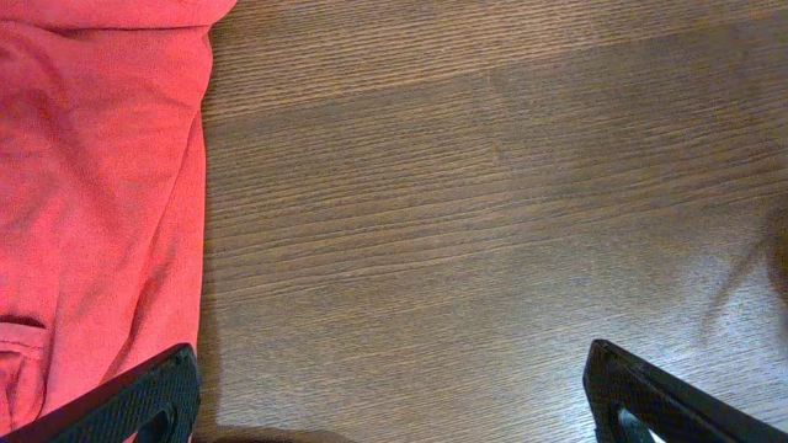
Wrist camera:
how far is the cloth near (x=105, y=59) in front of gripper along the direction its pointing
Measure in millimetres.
145 mm
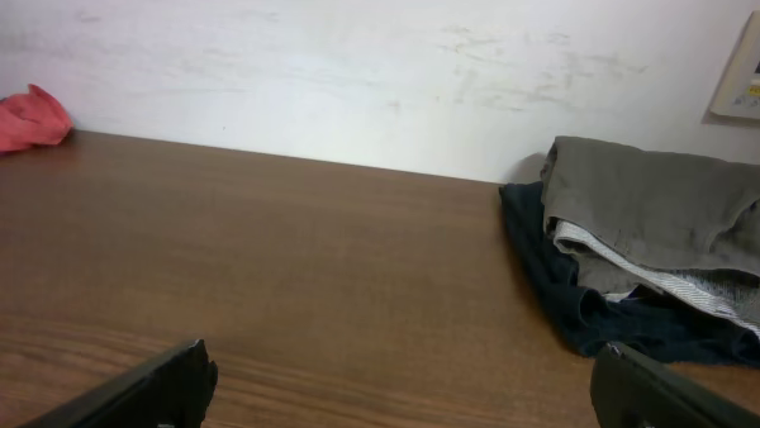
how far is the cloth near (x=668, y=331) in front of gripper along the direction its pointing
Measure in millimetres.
193 mm
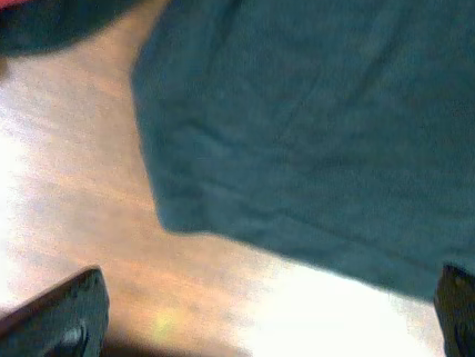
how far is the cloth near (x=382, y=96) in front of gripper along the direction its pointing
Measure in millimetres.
180 mm
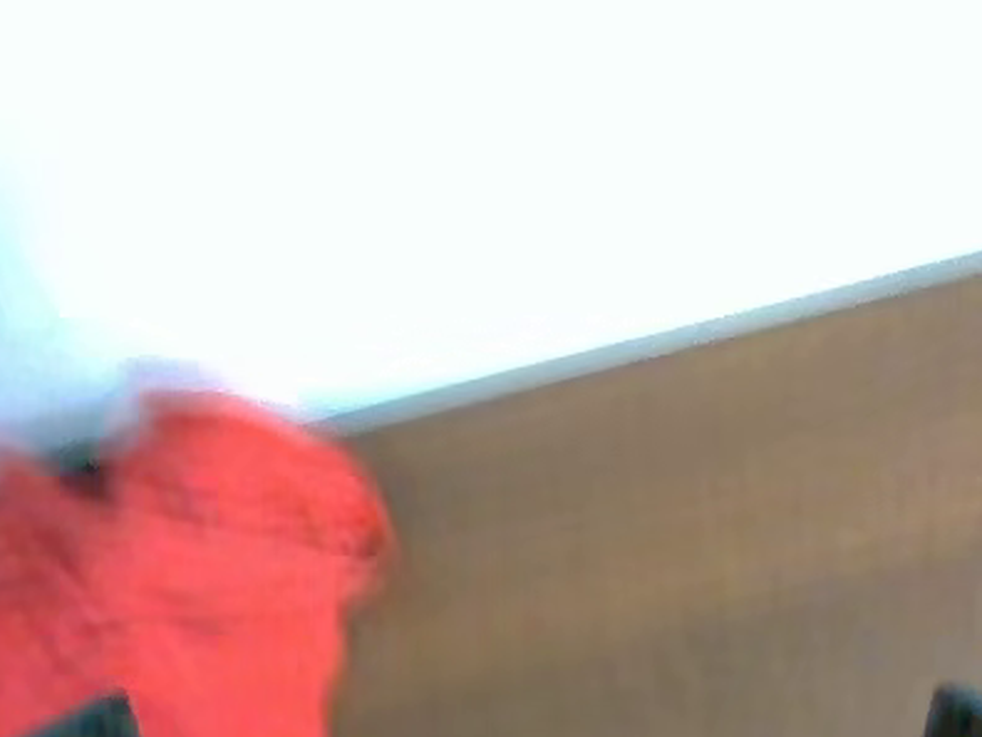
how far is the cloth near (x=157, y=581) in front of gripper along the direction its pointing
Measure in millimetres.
223 mm
